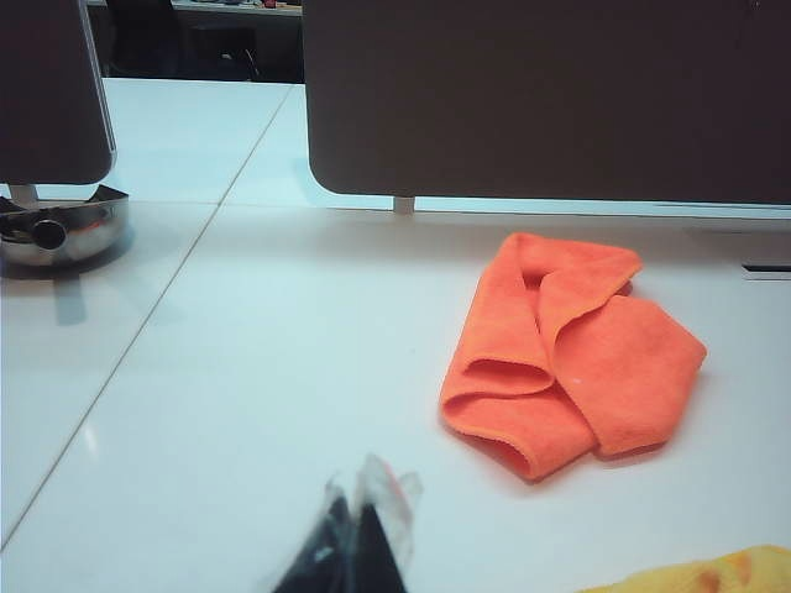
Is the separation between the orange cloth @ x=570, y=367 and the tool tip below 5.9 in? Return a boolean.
false
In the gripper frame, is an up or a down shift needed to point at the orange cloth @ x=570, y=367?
down
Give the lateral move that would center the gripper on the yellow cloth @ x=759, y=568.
right: 5.8 in
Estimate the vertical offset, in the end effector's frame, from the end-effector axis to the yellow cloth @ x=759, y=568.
down: 4.8 in
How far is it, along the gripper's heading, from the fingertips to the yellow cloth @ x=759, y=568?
3.1 in
